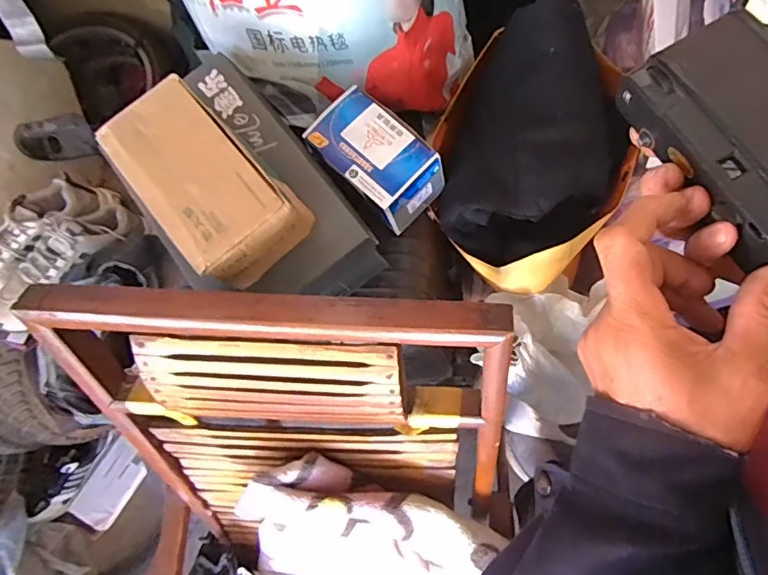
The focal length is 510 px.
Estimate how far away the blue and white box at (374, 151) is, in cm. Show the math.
Edges: (328, 105), (429, 205)
True span ≈ 16.9 cm
Apparent span = √((429 - 328)² + (205 - 105)²) = 142 px
Depth = focal length · true span / apparent span = 510 · 16.9 / 142 = 60.7 cm
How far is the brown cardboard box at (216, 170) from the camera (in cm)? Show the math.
Edges: (125, 107), (274, 264)
True span ≈ 22.2 cm
Apparent span = √((274 - 125)² + (264 - 107)²) = 216 px
Depth = focal length · true span / apparent span = 510 · 22.2 / 216 = 52.4 cm
